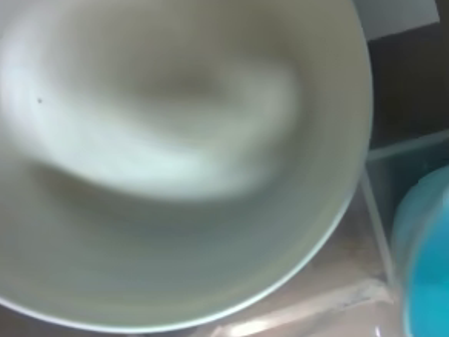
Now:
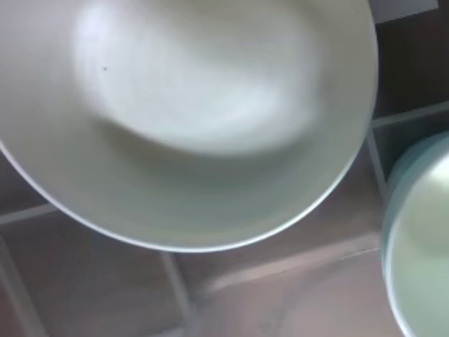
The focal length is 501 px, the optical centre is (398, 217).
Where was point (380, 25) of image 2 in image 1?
[373, 42]
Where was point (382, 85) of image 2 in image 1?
[376, 111]
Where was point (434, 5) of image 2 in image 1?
[434, 18]
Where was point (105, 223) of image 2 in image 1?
[30, 301]
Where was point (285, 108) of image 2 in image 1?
[259, 138]
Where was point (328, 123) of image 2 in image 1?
[313, 162]
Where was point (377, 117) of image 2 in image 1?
[374, 147]
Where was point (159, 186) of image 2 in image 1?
[108, 243]
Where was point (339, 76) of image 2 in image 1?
[325, 105]
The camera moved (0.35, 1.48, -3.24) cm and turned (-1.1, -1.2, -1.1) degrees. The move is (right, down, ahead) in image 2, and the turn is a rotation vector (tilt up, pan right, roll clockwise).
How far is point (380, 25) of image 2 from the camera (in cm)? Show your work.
Same point in image 1: (373, 42)
Lens distortion: small
With the camera's turn undone = (373, 42) rotated by (1.1, 1.2, 1.1) degrees = (387, 31)
Parallax in x = 387 - 380 = 7 px, too small to triangulate
Depth by eye ≈ 22.1 cm
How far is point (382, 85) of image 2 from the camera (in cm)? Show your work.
Same point in image 1: (376, 111)
Lens distortion: small
With the camera's turn undone = (376, 111) rotated by (1.1, 1.2, 1.1) degrees = (389, 101)
Parallax in y = 101 - 85 = 16 px
Pixels from centre = 101 - 217 = -116 px
Depth = (focal length * move down - pixels from centre * move ahead) / parallax = (501 * 1.48 - (-116) * (-3.24)) / 16 = (741.48 - 375.84) / 16 = 365.64 / 16 = 22.9 cm
